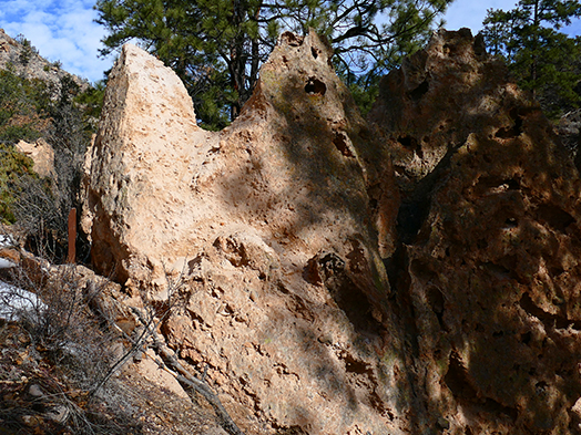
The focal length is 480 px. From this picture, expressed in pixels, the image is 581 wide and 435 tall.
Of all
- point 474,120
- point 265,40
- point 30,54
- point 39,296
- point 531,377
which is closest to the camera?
point 39,296

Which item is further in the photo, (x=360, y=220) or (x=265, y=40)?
(x=265, y=40)

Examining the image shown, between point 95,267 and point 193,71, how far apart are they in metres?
7.55

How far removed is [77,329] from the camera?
10.0 feet

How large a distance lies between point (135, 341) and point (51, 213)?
13.2 feet

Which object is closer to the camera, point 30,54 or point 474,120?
point 474,120

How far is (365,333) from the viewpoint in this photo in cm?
378

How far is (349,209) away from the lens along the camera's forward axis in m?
4.07

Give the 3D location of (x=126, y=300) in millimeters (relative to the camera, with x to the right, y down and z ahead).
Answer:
(-1352, 687, 3874)

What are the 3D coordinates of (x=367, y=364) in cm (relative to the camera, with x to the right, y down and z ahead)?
(57, 110, 362)

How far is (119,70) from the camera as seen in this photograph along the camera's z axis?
4.55 meters

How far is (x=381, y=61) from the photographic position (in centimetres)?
1103

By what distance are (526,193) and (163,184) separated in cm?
324

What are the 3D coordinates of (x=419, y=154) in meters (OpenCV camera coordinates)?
(1.35, -0.66, 5.22)

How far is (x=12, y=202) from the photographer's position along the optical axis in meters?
6.87

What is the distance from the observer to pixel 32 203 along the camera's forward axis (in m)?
6.81

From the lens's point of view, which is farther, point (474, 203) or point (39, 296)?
point (474, 203)

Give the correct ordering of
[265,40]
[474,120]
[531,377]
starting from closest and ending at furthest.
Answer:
[531,377]
[474,120]
[265,40]

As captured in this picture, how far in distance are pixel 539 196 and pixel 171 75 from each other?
3616mm

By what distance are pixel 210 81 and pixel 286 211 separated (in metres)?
8.12

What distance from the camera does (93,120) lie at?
39.2 ft

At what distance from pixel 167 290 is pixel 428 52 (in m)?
3.78

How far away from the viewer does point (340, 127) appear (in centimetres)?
426
